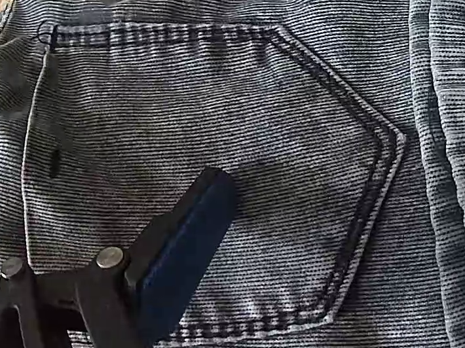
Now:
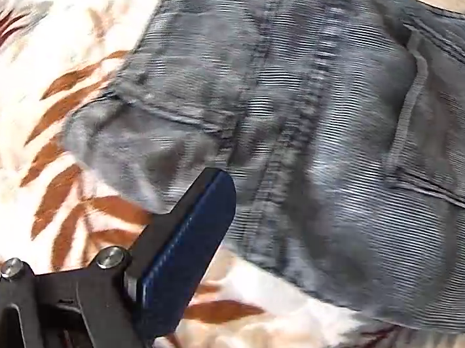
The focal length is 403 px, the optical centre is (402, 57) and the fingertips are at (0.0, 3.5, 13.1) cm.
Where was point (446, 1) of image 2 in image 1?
out of view
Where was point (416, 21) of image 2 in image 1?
[51, 35]
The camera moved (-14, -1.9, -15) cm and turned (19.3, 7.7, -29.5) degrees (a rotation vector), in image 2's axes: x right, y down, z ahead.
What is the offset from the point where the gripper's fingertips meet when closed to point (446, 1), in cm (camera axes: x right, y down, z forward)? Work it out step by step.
Same point in image 1: out of view, so can't triangulate
Estimated depth: about 34.2 cm
Right of the camera = (x - centre x) * depth / focal length = (446 - 402) * 34.2 / 403 = 3.7 cm
Down from the camera = (y - centre y) * depth / focal length = (1 - 57) * 34.2 / 403 = -4.8 cm
From the fingertips = (right, down, depth) - fingertips = (3.7, -4.8, 34.2) - (0.0, 3.5, 13.1) = (3.7, -8.3, 21.1) cm
If I closed now, would that point be between the fingertips? no
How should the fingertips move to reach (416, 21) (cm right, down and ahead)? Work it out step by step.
Same point in image 1: (51, 35)
Lens distortion: too large to triangulate
Estimated depth: about 25.3 cm
Right of the camera = (x - centre x) * depth / focal length = (416 - 402) * 25.3 / 403 = 0.9 cm
Down from the camera = (y - centre y) * depth / focal length = (21 - 57) * 25.3 / 403 = -2.3 cm
From the fingertips = (right, down, depth) - fingertips = (0.9, -2.3, 25.3) - (0.0, 3.5, 13.1) = (0.9, -5.8, 12.2) cm
If I closed now, would that point be between the fingertips? no
